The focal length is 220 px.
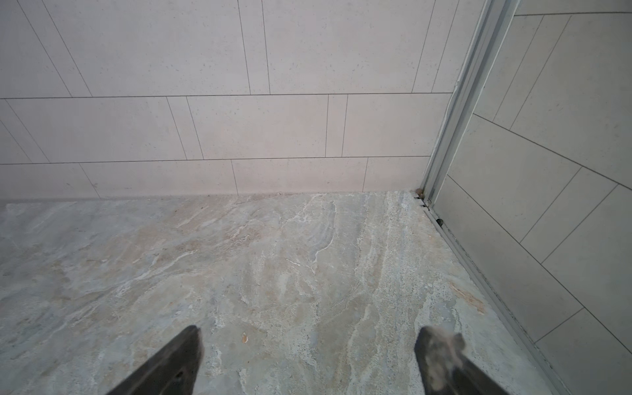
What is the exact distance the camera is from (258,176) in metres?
0.52

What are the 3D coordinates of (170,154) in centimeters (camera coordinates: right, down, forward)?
(-29.3, -12.0, 48.7)

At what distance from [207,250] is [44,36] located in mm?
421

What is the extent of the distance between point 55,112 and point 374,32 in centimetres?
60.9

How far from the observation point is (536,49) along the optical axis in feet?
1.01

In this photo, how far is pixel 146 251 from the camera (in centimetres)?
39.0

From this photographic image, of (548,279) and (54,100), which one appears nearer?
(548,279)

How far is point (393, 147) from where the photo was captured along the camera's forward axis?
0.49 meters

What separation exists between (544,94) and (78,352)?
2.212ft

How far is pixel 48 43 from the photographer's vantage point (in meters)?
0.37

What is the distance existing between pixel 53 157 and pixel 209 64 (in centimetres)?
40.1

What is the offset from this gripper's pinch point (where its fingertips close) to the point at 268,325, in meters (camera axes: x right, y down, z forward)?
(-0.046, 0.088, 0.199)

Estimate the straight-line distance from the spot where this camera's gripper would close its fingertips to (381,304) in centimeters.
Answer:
25.6

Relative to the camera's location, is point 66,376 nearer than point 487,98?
Yes

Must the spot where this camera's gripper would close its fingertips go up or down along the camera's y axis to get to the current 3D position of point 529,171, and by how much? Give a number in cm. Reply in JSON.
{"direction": "up", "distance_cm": 10.6}

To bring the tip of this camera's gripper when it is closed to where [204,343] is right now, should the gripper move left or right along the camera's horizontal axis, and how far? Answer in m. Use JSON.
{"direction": "left", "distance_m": 0.123}

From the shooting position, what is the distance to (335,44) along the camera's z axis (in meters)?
0.38

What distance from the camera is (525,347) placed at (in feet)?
0.98

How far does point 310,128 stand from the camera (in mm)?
465

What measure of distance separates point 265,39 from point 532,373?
0.57 metres

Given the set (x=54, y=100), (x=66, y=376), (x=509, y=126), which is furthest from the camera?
(x=54, y=100)

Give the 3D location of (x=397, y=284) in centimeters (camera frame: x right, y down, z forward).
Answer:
(14.2, 10.2, 33.8)

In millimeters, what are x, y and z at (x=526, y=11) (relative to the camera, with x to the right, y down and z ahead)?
(319, -271, 321)

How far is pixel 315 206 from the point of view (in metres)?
0.48

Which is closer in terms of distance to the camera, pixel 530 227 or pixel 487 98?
pixel 530 227

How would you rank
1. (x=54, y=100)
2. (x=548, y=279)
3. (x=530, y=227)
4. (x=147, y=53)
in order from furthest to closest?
(x=54, y=100) > (x=147, y=53) > (x=530, y=227) > (x=548, y=279)

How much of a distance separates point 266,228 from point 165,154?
0.918 ft
